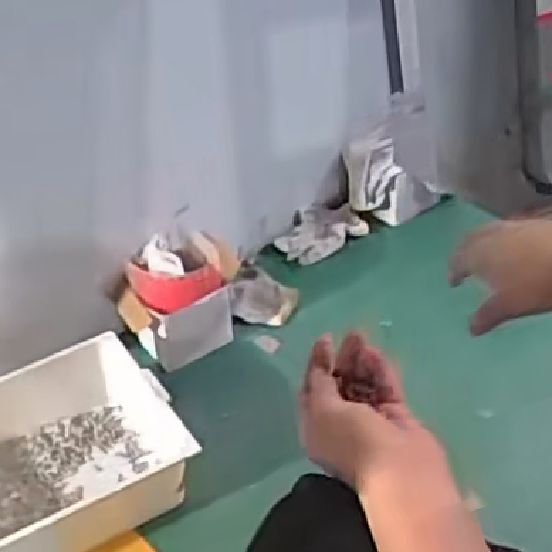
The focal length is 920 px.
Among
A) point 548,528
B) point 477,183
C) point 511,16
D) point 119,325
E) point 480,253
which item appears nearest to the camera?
point 480,253

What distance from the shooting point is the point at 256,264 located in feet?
5.369

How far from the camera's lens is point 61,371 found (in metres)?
1.301

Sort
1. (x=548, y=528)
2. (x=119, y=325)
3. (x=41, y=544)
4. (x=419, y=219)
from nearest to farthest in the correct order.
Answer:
(x=41, y=544)
(x=548, y=528)
(x=119, y=325)
(x=419, y=219)

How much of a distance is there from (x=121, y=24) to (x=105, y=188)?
0.256m

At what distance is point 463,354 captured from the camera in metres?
1.385

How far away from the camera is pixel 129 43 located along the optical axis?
136.3 cm

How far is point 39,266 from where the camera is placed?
4.647 feet

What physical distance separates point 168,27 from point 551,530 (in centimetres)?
91.4

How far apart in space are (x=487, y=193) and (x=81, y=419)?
729 millimetres

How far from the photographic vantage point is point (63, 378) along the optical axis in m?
1.309

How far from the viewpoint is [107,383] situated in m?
1.341

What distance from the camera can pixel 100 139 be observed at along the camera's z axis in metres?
1.409

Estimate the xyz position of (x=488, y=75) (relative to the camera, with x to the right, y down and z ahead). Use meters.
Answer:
(0.175, -0.165, 0.784)

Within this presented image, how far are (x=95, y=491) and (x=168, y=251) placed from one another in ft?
1.252

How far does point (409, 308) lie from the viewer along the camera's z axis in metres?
1.486

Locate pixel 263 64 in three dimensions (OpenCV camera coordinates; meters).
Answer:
(-0.022, -0.350, 1.546)

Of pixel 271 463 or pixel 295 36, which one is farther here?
pixel 295 36

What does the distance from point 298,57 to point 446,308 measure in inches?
19.32

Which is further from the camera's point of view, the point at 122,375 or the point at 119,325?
the point at 119,325

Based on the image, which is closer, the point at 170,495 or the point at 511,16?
the point at 511,16

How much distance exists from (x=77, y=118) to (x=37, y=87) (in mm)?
89

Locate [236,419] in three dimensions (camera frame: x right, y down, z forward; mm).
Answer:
(-58, 210, 1334)
